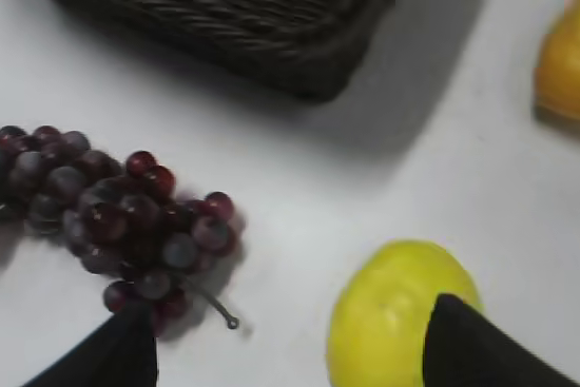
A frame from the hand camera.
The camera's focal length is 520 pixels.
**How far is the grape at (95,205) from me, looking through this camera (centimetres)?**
23.3

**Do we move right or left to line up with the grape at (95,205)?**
left

